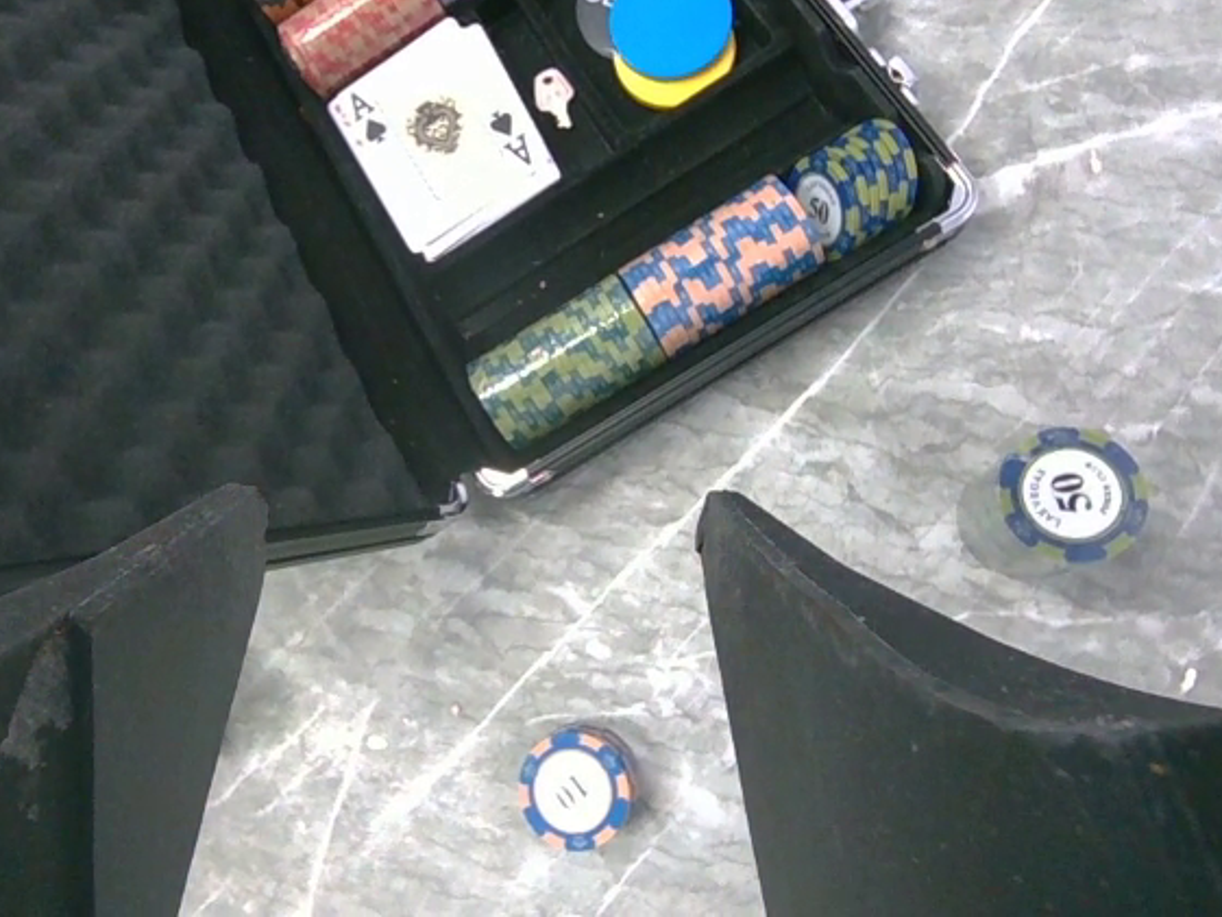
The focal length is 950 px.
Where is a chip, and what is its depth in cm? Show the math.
Position in the image: (1070, 480)
Opposite edges: (1074, 428), (1074, 563)
Apparent size = 563 - 428 = 135 px
Physical size ≈ 3.9 cm
Depth = focal length * physical size / apparent size = 950 * 3.9 / 135 = 27.4 cm
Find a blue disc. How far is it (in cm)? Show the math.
Position in the image: (671, 7)
Opposite edges: (611, 19), (732, 19)
Apparent size = 732 - 611 = 121 px
Physical size ≈ 5.0 cm
Depth = focal length * physical size / apparent size = 950 * 5.0 / 121 = 39.3 cm
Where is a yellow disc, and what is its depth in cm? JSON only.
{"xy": [661, 94], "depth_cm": 39.2}
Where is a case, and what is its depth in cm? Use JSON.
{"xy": [90, 308], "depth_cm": 29.1}
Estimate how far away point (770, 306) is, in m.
0.347
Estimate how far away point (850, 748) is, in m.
0.083
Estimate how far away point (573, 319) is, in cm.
34.8
